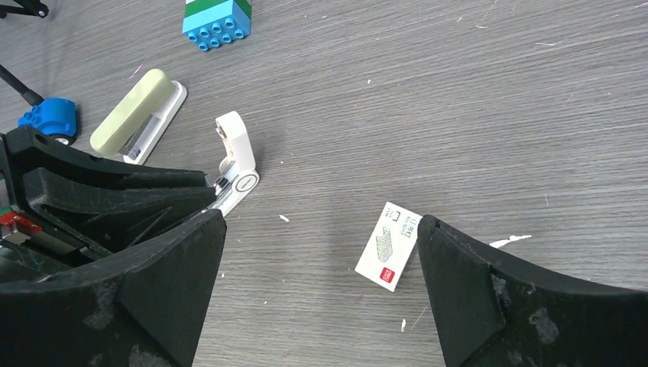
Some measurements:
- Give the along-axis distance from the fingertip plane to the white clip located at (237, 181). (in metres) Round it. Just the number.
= 0.10
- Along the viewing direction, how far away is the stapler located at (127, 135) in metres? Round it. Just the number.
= 0.33
